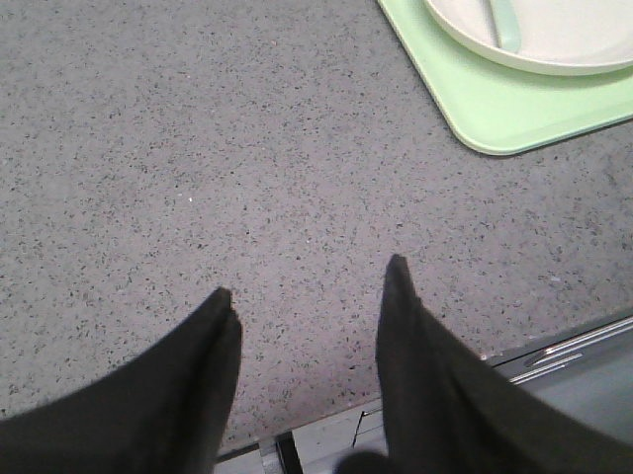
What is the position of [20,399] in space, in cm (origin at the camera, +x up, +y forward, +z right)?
(-10.8, 28.7, -17.4)

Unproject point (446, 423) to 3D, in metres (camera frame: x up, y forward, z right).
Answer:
(-0.034, 0.081, 0.021)

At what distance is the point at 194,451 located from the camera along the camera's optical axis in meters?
0.085

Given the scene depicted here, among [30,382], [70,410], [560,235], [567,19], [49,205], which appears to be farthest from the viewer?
[567,19]

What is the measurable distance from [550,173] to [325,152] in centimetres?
15.9

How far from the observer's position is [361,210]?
0.336 meters

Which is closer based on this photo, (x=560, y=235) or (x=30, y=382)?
(x=30, y=382)

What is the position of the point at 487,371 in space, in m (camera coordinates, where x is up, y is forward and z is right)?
(-0.027, 0.084, 0.029)

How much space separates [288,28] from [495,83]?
18.2cm

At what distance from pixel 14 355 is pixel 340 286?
0.205 m

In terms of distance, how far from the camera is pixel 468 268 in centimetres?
31.1

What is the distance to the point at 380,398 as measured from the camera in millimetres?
275

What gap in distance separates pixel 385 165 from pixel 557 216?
4.72 inches

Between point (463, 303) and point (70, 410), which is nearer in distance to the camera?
point (70, 410)

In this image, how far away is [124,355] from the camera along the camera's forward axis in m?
0.296

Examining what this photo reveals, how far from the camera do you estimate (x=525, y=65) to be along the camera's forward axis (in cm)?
36.5

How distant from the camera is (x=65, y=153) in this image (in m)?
0.374

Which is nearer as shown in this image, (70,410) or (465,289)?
(70,410)

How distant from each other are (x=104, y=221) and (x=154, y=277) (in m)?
0.061

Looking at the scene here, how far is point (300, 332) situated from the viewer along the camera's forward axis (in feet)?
0.974

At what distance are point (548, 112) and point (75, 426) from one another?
381 mm

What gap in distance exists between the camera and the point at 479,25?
41.3cm

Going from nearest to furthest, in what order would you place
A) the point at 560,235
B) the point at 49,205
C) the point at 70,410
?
the point at 70,410, the point at 560,235, the point at 49,205
